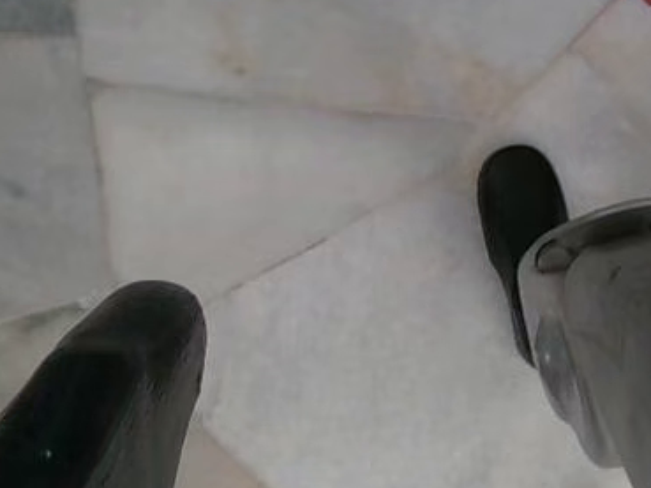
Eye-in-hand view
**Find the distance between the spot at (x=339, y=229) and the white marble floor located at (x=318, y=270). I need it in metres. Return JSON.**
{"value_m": 0.041}

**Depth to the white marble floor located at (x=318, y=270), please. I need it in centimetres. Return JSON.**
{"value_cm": 63.7}

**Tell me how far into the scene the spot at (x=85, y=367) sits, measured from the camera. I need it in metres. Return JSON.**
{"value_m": 0.073}

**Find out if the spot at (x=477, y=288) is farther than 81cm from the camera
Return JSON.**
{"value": false}

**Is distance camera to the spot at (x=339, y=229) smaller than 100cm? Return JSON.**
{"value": true}

